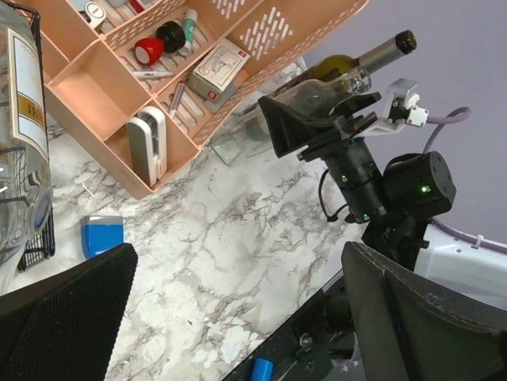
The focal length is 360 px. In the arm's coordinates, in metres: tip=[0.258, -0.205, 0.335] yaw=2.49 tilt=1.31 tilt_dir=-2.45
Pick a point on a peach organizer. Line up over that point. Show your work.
Peach organizer: pixel (97, 95)
Spot straight below the gripper: (43, 303)
Gap right in the image ≈ 0.007 m
Gap up in the image ≈ 0.244 m
Image right, in the arm's axes = (cos(yaw), sin(yaw)) = (cos(2.49), sin(2.49)) = (-0.795, 0.606)
Image up, in the arm's axes = (-sin(yaw), cos(yaw)) = (-0.606, -0.795)
Move = gap right × image right + gap up × image up = 0.007 × (-0.795, 0.606) + 0.244 × (-0.606, -0.795) = (-0.153, -0.190) m
New position = tip + move = (0.258, -0.205) + (-0.153, -0.190) = (0.105, -0.395) m
Distance to move = √((-0.153)² + (-0.190)²) = 0.244 m
Already lined up (within 0.02 m)? 0.244 ≥ 0.02, so no
